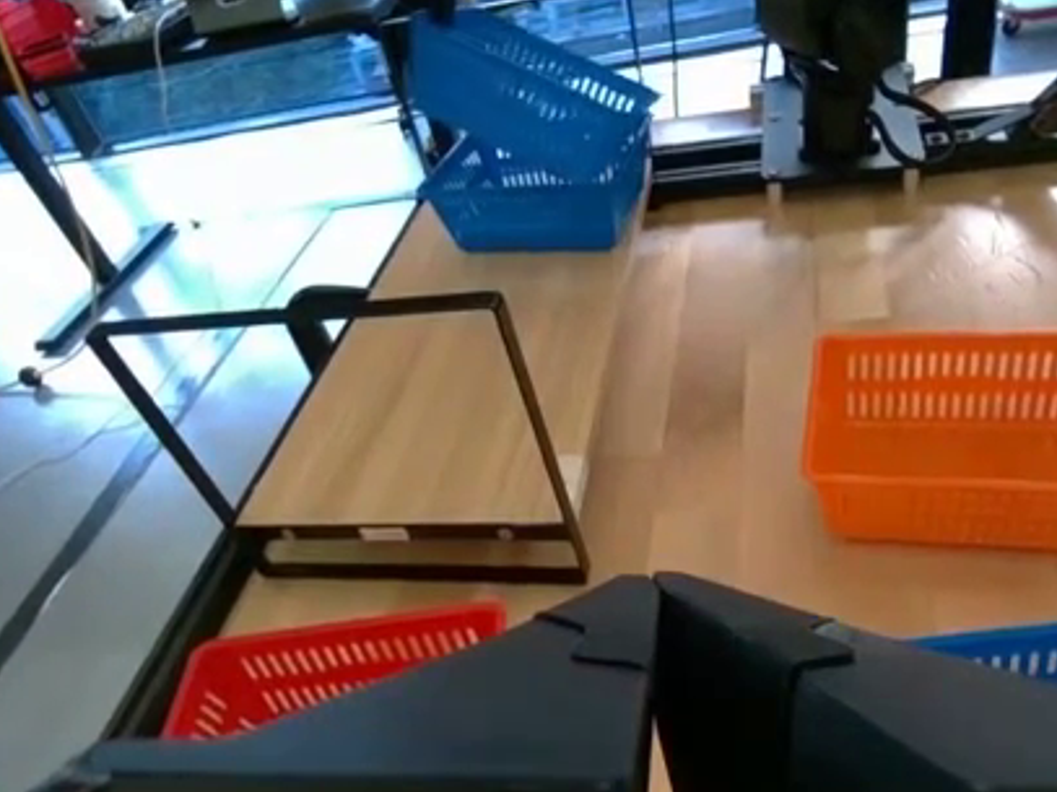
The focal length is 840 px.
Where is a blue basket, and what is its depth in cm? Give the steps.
Pixel: (544, 105)
Edge pixels: (411, 44), (626, 142)
Size in pixels = √((626 − 411)² + (142 − 44)²) = 236 px
True size ≈ 17.0 cm
Distance from the camera = focal length × true size / size in pixels = 840 × 17.0 / 236 = 60.5 cm
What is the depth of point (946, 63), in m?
1.054
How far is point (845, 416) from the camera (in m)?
0.505
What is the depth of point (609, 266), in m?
0.633
